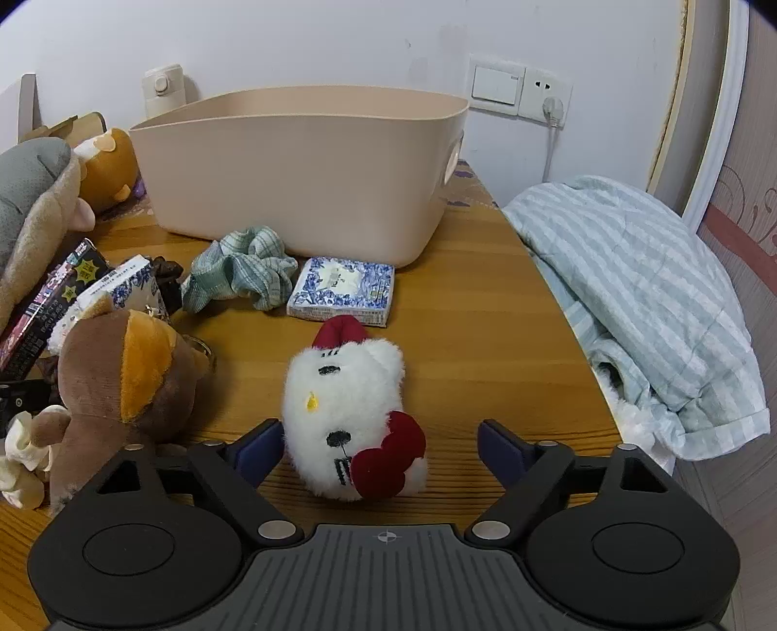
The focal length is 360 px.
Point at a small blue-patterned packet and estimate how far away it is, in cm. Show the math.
Pixel: (330, 288)
Edges: (295, 285), (392, 297)
Span in pixels = √((392 - 295)² + (297 - 285)²) = 98 px
Actual span ≈ 6.5 cm
Distance = focal length · actual span / span in pixels = 360 · 6.5 / 98 = 23.9 cm
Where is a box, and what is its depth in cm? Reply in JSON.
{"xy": [85, 266], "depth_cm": 17.4}
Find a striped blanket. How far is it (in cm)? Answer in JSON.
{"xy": [649, 303], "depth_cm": 27.7}
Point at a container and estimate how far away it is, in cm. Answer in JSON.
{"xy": [346, 169], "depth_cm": 20.7}
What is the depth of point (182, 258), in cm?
28.7
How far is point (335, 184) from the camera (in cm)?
21.7
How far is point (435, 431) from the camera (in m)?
0.182
